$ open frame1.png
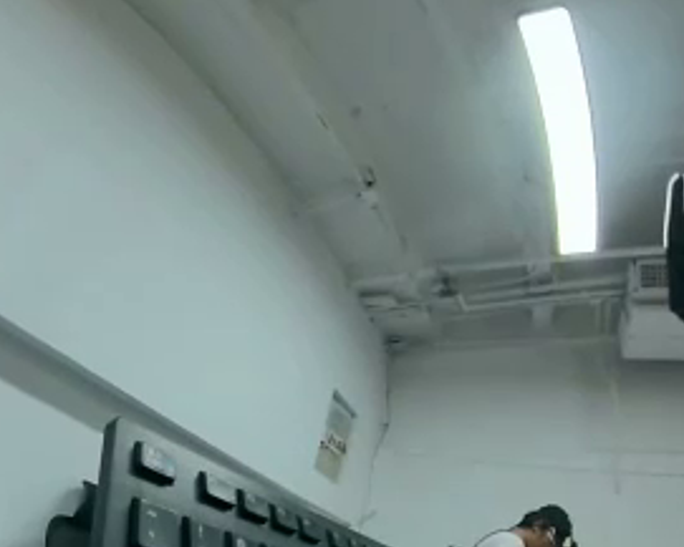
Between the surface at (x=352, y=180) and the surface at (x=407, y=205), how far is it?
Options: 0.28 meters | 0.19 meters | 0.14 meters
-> 0.19 meters
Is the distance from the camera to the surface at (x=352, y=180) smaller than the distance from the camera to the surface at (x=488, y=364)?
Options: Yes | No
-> Yes
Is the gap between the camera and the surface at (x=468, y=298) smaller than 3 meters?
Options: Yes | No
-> Yes
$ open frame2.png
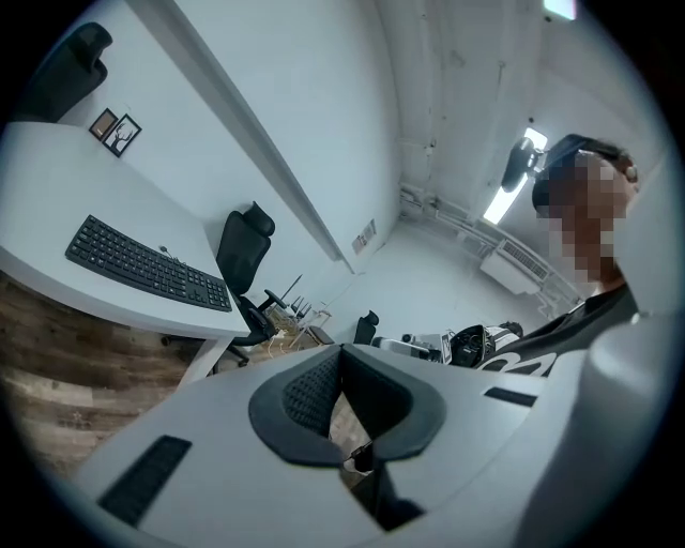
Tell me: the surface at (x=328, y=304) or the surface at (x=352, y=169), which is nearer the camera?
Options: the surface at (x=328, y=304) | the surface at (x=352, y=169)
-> the surface at (x=352, y=169)
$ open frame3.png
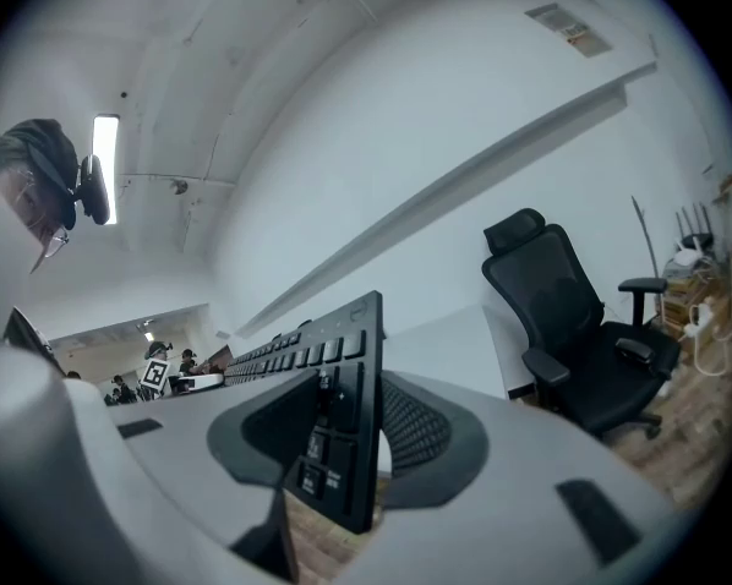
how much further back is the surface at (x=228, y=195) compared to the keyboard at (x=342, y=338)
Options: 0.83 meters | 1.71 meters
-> 0.83 meters
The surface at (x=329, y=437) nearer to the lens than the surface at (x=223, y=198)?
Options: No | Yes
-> Yes
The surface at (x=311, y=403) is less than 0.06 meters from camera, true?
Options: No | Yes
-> No
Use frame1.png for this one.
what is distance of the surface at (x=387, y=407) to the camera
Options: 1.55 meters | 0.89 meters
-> 1.55 meters
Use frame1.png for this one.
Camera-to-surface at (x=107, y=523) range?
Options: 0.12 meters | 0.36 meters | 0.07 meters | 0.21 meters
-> 0.07 meters
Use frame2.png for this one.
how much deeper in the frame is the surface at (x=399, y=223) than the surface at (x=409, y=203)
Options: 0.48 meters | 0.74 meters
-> 0.48 meters
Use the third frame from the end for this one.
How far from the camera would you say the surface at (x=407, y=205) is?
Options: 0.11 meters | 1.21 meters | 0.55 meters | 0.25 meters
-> 1.21 meters
